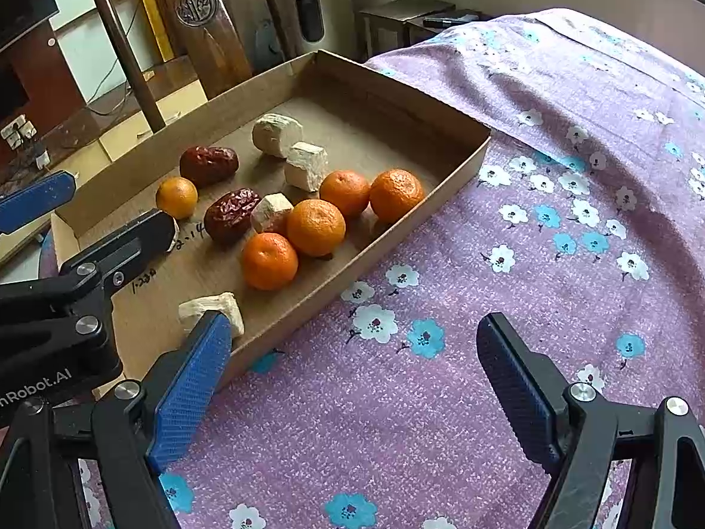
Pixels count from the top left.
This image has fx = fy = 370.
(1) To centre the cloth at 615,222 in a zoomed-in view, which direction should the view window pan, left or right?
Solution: Right.
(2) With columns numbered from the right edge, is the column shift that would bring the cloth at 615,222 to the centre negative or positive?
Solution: Positive.
